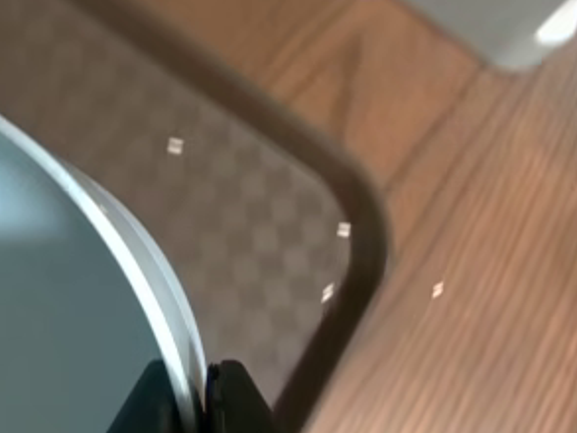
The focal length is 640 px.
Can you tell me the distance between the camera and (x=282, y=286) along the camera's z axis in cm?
29.2

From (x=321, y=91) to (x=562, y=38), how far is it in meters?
0.133

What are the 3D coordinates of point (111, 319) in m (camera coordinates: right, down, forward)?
(-0.034, 0.020, 0.122)

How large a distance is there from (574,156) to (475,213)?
7.8cm

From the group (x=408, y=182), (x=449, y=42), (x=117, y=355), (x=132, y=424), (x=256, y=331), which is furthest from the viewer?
(x=449, y=42)

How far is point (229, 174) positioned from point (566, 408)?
0.198 meters

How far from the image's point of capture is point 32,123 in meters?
0.268

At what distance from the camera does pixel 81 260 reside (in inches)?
4.87

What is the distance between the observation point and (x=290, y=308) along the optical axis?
291 mm

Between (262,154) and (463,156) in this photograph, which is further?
(463,156)

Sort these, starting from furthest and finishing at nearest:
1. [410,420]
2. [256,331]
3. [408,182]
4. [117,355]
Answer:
[408,182] → [410,420] → [256,331] → [117,355]

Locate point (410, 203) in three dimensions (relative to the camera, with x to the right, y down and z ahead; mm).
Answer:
(59, -7, 331)

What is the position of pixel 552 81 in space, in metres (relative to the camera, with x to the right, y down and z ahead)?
(0.150, -0.078, 0.385)

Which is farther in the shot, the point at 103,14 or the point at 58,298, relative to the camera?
the point at 103,14

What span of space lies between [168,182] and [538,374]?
0.202 metres

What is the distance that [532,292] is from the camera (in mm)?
344

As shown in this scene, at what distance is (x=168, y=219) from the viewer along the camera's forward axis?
279 mm

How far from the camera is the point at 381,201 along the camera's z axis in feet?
1.007

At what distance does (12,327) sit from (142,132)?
0.169m

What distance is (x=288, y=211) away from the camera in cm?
30.1

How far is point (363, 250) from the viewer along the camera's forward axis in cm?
30.8

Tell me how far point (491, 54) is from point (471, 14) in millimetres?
28

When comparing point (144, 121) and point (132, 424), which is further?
point (144, 121)
